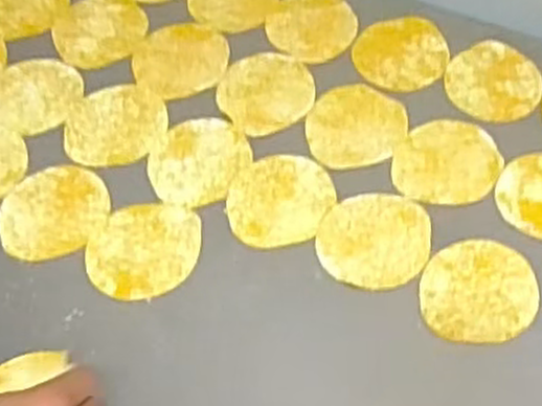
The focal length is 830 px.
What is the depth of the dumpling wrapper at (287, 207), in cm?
65.3
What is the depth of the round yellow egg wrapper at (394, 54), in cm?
73.6
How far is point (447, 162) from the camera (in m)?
0.67
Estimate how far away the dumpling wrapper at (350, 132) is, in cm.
69.3
